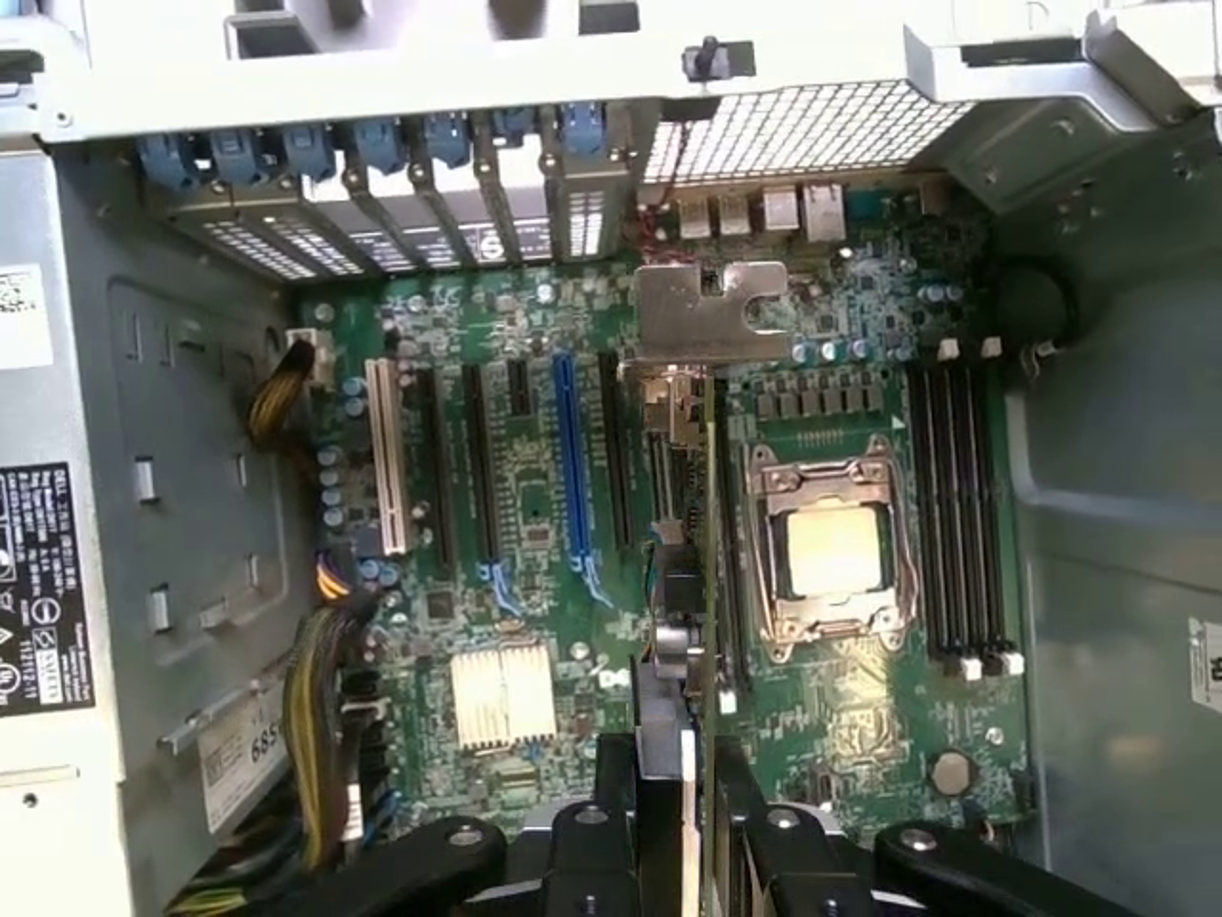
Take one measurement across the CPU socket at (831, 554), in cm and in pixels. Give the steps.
Real size ≈ 8.0 cm
Endpoints: (819, 462), (842, 635)
Apparent size = sqrt((842 - 819)^2 + (635 - 462)^2) = 175 px
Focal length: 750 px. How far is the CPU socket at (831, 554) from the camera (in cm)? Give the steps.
Depth = focal length * real size / apparent size = 750 * 8.0 / 175 = 34.3 cm
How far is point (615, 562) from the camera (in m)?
0.34
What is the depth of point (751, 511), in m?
0.35
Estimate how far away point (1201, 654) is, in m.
0.25
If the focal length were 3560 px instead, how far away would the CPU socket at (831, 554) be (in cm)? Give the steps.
Depth = focal length * real size / apparent size = 3560 * 8.0 / 175 = 162.7 cm
